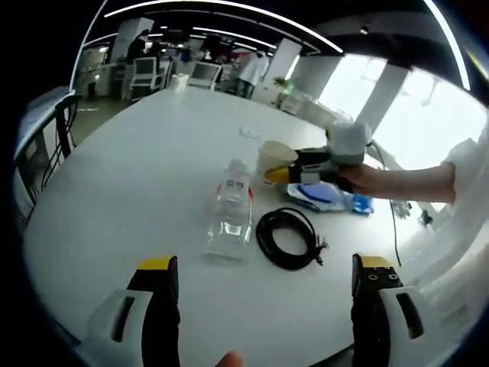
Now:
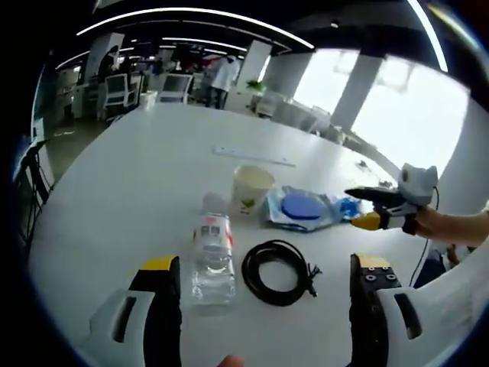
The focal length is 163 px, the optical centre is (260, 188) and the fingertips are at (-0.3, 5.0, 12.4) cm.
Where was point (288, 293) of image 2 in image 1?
[298, 257]
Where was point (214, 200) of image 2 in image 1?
[240, 166]
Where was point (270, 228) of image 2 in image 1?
[286, 201]
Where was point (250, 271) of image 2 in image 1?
[264, 230]
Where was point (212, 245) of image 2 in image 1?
[235, 197]
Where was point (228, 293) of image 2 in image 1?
[240, 248]
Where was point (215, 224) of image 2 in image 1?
[239, 180]
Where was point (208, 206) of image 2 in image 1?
[234, 169]
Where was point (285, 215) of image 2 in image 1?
[301, 193]
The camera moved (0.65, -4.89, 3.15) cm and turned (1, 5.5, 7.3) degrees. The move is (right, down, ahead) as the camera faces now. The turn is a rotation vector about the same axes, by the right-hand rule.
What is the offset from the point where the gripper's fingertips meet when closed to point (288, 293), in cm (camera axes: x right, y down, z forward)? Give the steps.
Match in image 1: (298, 257)
Lens distortion: too large to triangulate
Depth: about 19.6 cm
Right of the camera: about 4.0 cm
Down from the camera: about 15.0 cm
Offset = (right, down, depth) - fingertips = (4.0, 15.0, 19.6) - (-0.3, 5.0, 12.4) = (4.3, 10.0, 7.2) cm
Between the fingers? no
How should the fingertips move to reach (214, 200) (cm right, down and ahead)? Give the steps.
Match in image 1: (240, 166)
Lens distortion: small
Without the rotation = (240, 166) rotated by (-1, -5.5, -7.3) degrees = (221, 172)
Parallax in y = 172 - 200 = -28 px
Pixels from centre = 172 - 188 = -16 px
Depth = (focal length * move down - pixels from centre * move ahead) / parallax = (163 * (-4.89) - (-16) * 3.15) / (-28) = (-797.07 - (-50.4)) / (-28) = -746.67 / (-28) = 26.7 cm
Right of the camera: about -7.8 cm
Down from the camera: about 2.0 cm
Offset = (right, down, depth) - fingertips = (-7.8, 2.0, 26.7) - (-0.3, 5.0, 12.4) = (-7.5, -3.0, 14.3) cm
Between the fingers? no
